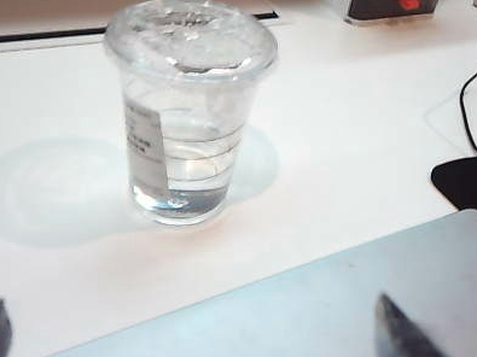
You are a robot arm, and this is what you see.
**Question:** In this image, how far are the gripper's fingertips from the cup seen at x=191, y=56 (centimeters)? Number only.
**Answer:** 20.0

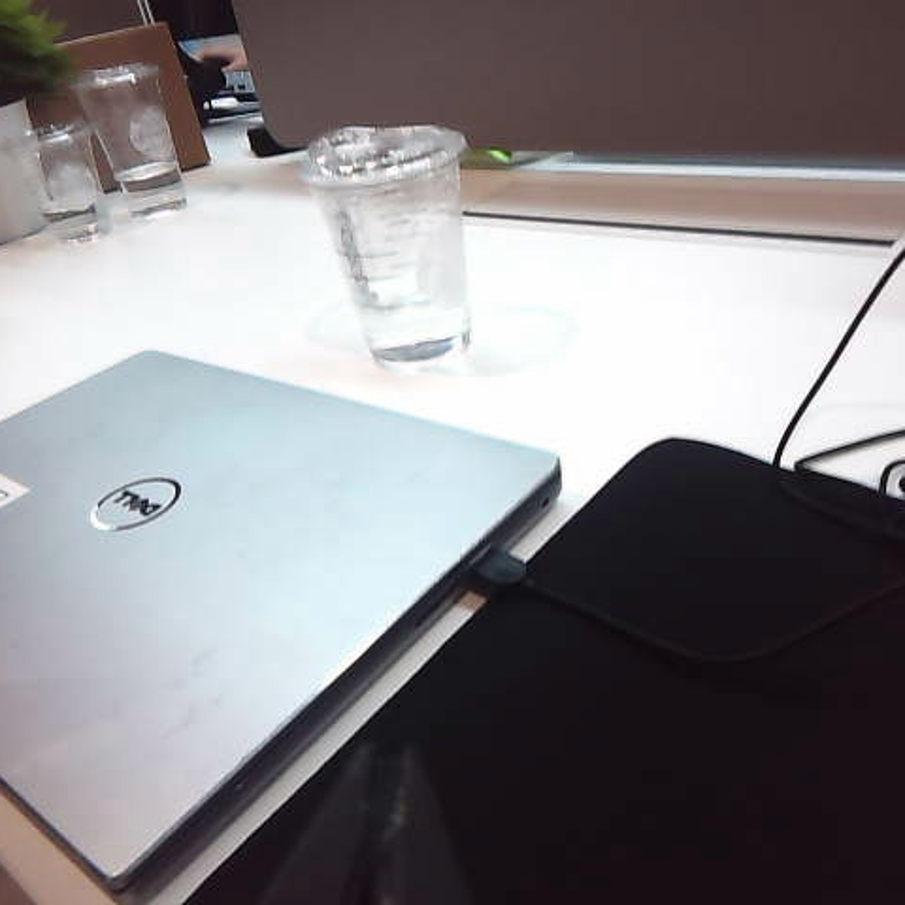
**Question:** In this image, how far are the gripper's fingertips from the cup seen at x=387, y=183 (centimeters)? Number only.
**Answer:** 39.3

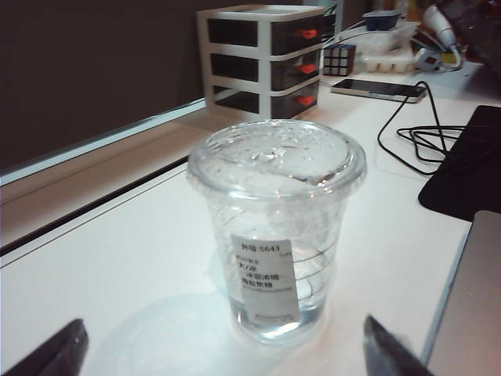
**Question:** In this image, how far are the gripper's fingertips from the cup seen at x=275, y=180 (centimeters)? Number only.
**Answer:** 8.6

